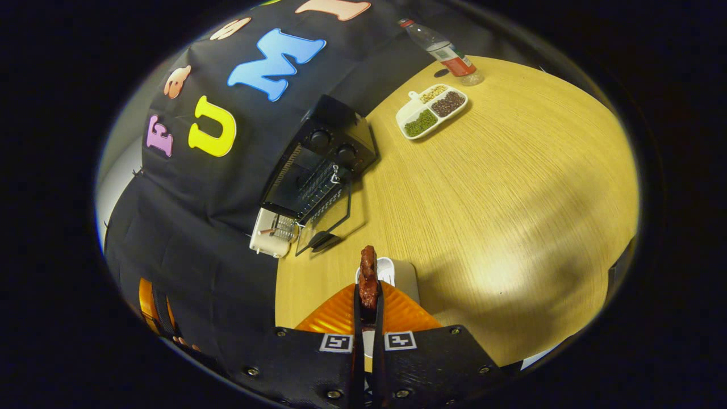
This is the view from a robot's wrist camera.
Which of pixel 315,284 or pixel 222,130 is the shorter distance from the camera? Answer in a sentence.
From the camera's viewpoint, the closer of pixel 315,284 and pixel 222,130 is pixel 315,284.
Which of the oven at 321,170 or pixel 336,333 is the shorter distance from the camera? Answer in a sentence.
From the camera's viewpoint, the closer of the oven at 321,170 and pixel 336,333 is pixel 336,333.
Which of pixel 434,262 or pixel 278,309 is the shorter distance from the camera? Answer in a sentence.
From the camera's viewpoint, the closer of pixel 434,262 and pixel 278,309 is pixel 434,262.
Which of pixel 396,108 or pixel 497,97 is the shorter distance from the camera? Answer in a sentence.
From the camera's viewpoint, the closer of pixel 396,108 and pixel 497,97 is pixel 497,97.
